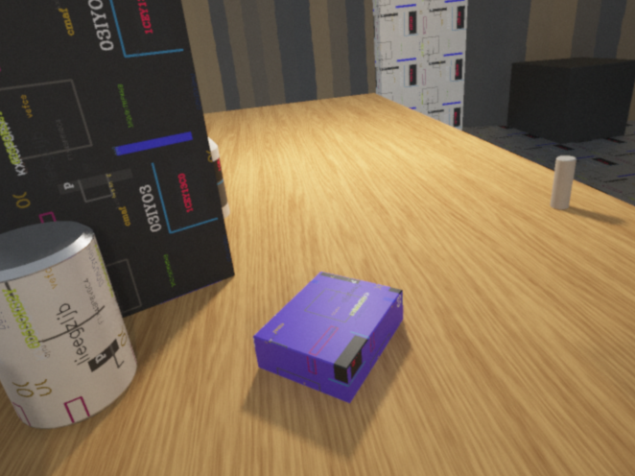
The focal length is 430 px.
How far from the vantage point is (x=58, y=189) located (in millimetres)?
304

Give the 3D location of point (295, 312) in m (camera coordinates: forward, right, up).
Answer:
(0.303, -0.015, -0.052)

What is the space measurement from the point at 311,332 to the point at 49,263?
15.7cm

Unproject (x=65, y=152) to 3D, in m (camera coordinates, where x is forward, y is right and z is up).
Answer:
(0.299, -0.179, 0.061)

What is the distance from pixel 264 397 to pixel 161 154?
0.657ft

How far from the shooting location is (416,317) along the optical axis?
330mm

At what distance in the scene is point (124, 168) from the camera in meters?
0.324

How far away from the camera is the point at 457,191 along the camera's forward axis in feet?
1.815

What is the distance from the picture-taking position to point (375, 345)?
284mm

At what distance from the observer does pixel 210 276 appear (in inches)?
15.59

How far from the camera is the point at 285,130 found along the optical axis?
1.000 meters

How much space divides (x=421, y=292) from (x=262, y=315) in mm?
133

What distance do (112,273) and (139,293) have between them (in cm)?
2.9

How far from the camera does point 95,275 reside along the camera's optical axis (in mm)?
253

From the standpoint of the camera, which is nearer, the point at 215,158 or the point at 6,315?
the point at 6,315

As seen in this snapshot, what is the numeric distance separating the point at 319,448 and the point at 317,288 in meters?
0.119

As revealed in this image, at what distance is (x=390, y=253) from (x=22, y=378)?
1.003 ft

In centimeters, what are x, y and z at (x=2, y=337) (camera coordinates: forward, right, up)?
(22.9, -16.9, -5.3)

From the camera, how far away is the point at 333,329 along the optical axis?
28.2 centimetres

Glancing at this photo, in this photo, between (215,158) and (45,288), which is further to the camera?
(215,158)
